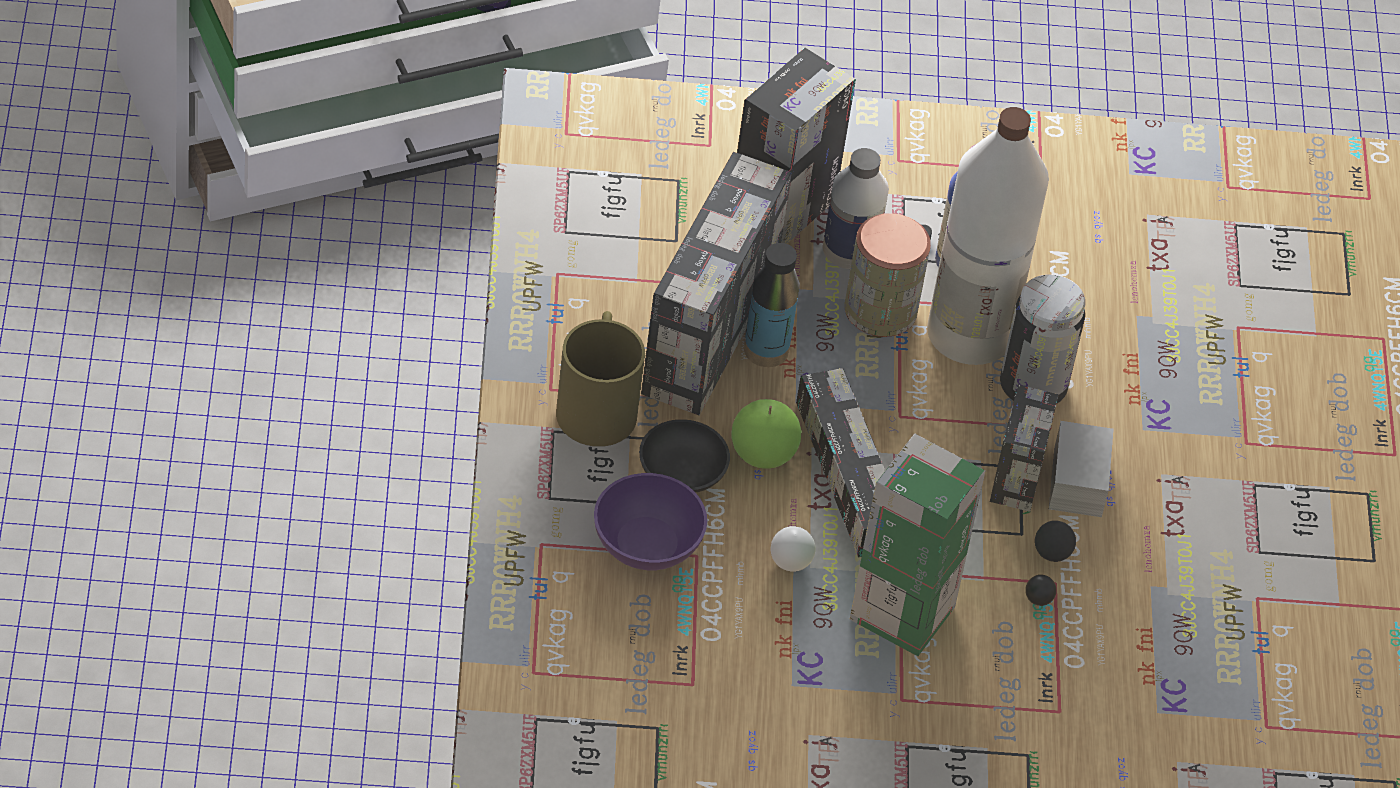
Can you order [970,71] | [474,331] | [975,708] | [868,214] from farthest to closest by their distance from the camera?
1. [970,71]
2. [474,331]
3. [868,214]
4. [975,708]

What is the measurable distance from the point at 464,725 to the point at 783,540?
36.1cm

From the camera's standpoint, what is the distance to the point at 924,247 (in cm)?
436.0

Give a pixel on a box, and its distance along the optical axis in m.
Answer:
(1023, 448), 4.231 m

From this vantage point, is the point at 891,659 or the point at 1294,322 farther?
the point at 1294,322

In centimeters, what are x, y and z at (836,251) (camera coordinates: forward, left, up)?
(446.8, -13.8, 14.4)

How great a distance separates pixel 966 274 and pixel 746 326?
239 millimetres

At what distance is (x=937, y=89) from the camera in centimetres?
591.9

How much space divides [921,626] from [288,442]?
1.483m

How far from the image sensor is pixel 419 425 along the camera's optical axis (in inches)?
215.21

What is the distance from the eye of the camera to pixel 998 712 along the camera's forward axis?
4.140m

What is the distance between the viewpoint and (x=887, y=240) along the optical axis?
436.1 cm

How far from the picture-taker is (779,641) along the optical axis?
13.681 ft

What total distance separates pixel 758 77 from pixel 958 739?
1943 millimetres

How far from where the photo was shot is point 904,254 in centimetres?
435.1

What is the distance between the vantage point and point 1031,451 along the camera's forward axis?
4.231m

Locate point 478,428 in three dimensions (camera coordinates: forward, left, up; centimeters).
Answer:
(430.4, 21.5, -3.4)

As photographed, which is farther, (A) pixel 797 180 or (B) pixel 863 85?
(B) pixel 863 85
